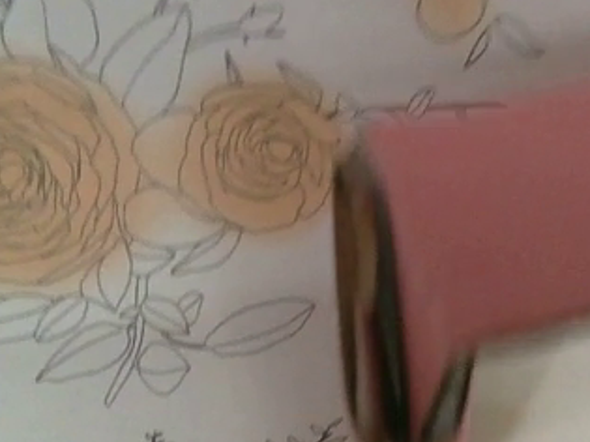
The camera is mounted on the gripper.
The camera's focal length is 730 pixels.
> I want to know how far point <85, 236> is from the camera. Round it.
around 13 cm
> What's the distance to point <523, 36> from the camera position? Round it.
around 13 cm
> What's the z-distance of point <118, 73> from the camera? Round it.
around 13 cm
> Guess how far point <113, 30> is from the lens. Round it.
around 13 cm
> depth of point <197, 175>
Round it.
around 13 cm
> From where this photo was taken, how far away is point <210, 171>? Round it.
around 13 cm
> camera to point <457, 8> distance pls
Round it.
around 13 cm
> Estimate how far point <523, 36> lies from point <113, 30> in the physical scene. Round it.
around 7 cm
